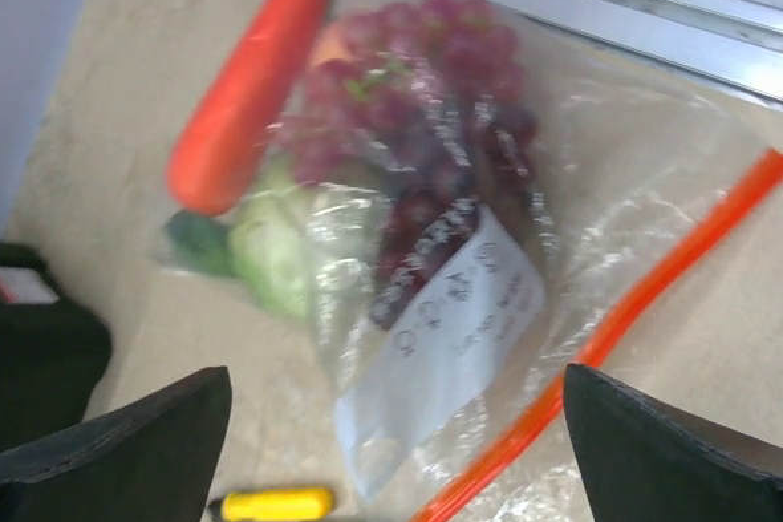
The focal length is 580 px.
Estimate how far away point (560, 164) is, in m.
0.306
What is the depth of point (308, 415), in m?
0.374
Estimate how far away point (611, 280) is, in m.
0.289
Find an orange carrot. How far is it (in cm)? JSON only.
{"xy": [219, 148], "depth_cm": 29.1}
